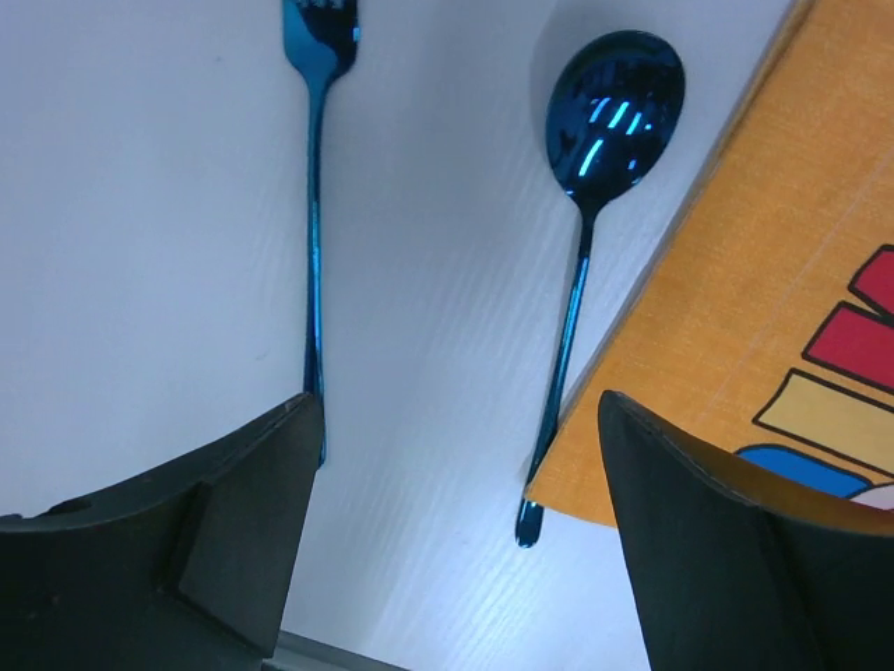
When the blue fork near (314, 211) and the blue spoon near (612, 97) are slid together sideways, which edge of the blue spoon near (612, 97) makes contact, left or right?
Left.

Which piece, left or right, would the blue fork near (314, 211) land in if the picture were sliced top to bottom at a point between the blue spoon near (612, 97) and the blue fork near (314, 211)?
Left.

